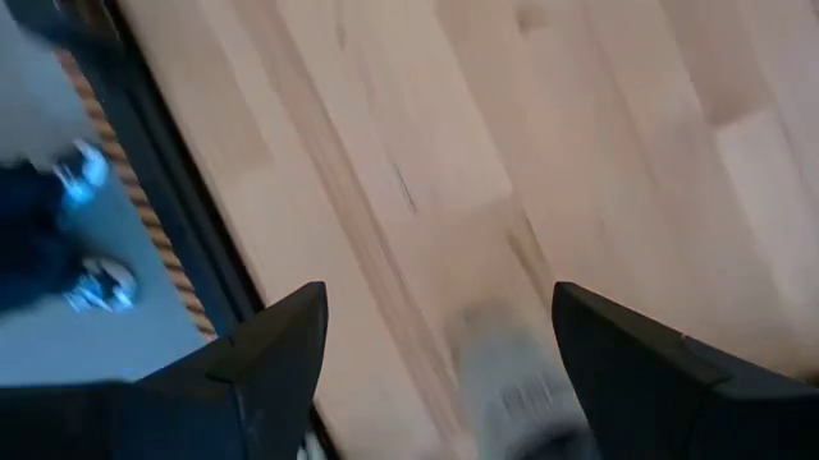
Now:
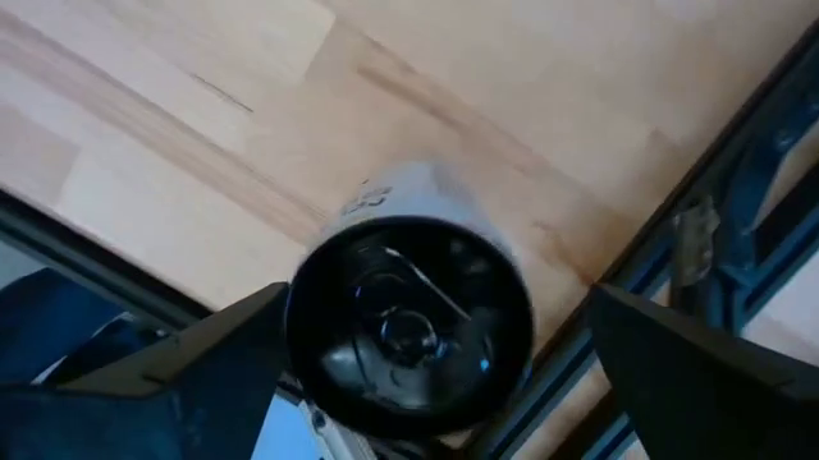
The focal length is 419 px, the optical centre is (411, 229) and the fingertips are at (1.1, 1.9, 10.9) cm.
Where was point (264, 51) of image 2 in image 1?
[451, 179]
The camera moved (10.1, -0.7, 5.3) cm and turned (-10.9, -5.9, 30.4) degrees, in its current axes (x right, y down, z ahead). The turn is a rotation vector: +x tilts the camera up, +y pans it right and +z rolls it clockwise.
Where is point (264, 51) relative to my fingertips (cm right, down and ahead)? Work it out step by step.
Same point in image 1: (451, 179)
Lens distortion: small
Without the rotation = (451, 179) rotated by (10.9, 5.9, -30.4) degrees = (442, 72)
Shift in x = 442 − 264 = 178 px
Pixels from centre = 442 − 411 = 31 px
Depth = (focal length × move right − pixels from centre × move ahead) ÷ shift = (419 × 10.1 − 31 × 5.3) ÷ 178 = (4231.9 − 164.3) ÷ 178 = 4067.6 ÷ 178 = 22.9 cm
Right of the camera = (x − centre x) × depth ÷ focal length = (264 − 411) × 22.9 ÷ 419 = -8.0 cm
Down from the camera = (y − centre y) × depth ÷ focal length = (51 − 229) × 22.9 ÷ 419 = -9.7 cm
Offset = (right, down, depth) − fingertips = (-8.0, -9.7, 22.9) − (1.1, 1.9, 10.9) = (-9.1, -11.6, 12.0) cm
Between the fingers? no
